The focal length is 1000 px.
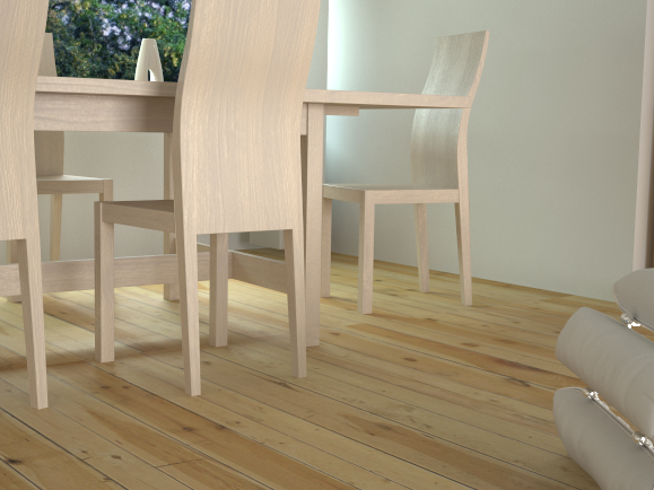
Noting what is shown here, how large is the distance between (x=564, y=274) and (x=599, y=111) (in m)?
0.68

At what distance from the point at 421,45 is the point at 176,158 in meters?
2.53

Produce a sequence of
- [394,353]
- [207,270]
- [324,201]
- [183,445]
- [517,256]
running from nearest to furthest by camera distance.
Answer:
[183,445]
[394,353]
[207,270]
[324,201]
[517,256]

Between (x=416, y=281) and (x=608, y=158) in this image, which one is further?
(x=416, y=281)

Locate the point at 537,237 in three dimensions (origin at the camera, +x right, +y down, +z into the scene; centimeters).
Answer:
(88, -3, 419)

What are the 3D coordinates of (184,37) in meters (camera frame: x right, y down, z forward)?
(-0.78, -1.13, 5.48)

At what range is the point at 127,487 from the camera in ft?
5.91

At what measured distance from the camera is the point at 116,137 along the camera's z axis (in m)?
4.84

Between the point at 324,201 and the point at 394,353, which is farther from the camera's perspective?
the point at 324,201

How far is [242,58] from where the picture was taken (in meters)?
2.42

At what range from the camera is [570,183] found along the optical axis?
403 cm

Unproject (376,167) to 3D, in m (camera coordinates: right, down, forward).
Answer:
(0.25, -0.39, 4.99)

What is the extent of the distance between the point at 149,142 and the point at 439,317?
2.07m

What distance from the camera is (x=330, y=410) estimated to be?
2.32 meters

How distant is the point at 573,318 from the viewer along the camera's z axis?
1.96 metres

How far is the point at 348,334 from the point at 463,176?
85 centimetres

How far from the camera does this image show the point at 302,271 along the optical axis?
103 inches

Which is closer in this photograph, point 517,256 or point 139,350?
point 139,350

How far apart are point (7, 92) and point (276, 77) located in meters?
0.65

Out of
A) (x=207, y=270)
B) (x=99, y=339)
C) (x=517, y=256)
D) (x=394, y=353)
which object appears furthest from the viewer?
(x=517, y=256)

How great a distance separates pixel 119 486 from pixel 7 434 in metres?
0.41

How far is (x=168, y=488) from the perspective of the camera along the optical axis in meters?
1.80

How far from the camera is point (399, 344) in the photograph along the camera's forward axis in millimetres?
3038
